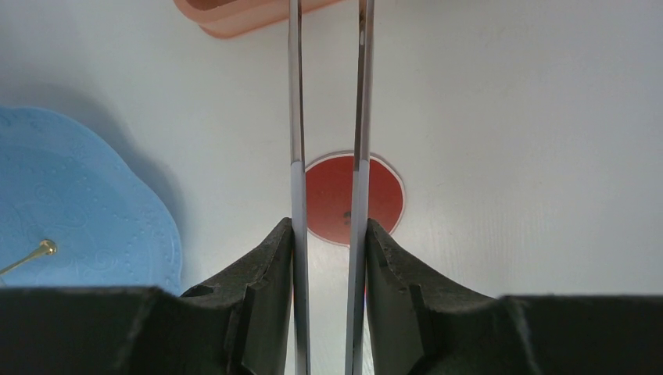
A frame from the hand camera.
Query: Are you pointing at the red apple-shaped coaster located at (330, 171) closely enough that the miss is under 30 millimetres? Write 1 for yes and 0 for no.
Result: 0
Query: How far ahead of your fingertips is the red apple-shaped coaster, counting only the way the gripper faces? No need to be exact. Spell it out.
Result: Ninety-four millimetres
